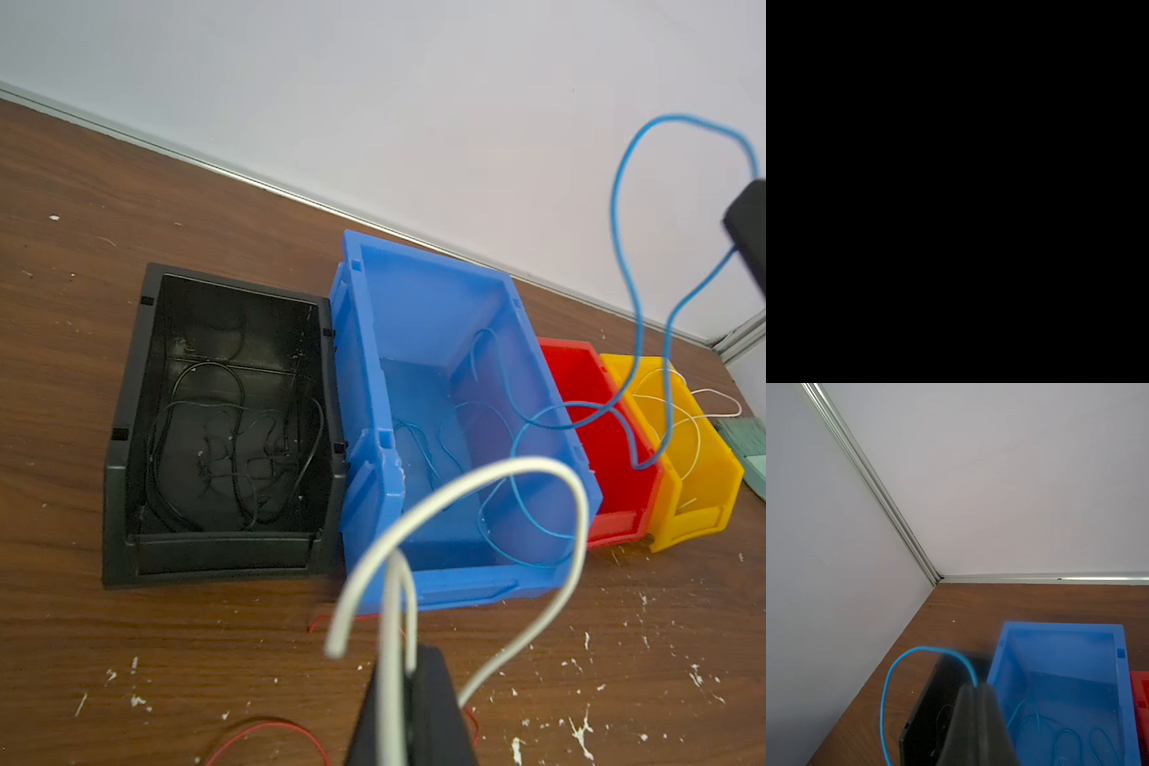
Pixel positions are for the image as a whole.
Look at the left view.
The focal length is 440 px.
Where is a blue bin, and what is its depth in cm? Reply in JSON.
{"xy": [456, 585], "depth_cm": 27.6}
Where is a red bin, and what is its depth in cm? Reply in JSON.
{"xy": [615, 529], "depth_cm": 39.4}
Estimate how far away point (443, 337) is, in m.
0.427
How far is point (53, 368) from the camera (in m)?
0.304
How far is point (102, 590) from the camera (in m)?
0.249
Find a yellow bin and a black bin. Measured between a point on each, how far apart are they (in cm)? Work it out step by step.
Yellow bin: pixel (695, 517), depth ≈ 43.2 cm
Black bin: pixel (217, 572), depth ≈ 24.8 cm
Difference across the image ≈ 39.0 cm
Depth difference = 43.2 - 24.8 = 18.4 cm
Distance = sqrt(difference across the image^2 + depth difference^2) = sqrt(39.0^2 + 18.4^2) = 43.1 cm
